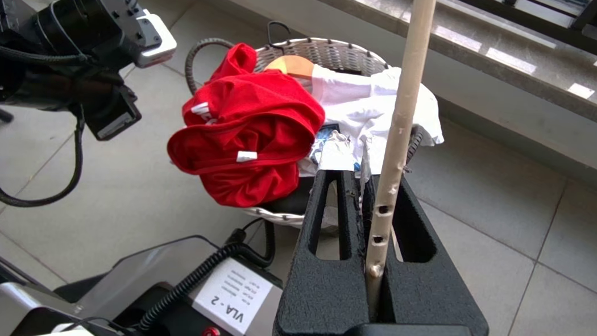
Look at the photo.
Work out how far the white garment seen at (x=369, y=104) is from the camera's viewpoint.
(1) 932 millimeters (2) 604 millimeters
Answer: 2
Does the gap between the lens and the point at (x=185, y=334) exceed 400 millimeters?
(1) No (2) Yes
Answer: 2
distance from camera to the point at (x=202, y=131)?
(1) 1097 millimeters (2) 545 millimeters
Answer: 2
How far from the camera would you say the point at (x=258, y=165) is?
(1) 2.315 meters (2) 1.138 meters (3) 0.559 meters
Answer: 3
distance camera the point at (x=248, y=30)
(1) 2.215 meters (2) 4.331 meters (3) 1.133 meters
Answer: 3
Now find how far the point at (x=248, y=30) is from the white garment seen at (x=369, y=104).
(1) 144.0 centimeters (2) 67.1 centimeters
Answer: 2
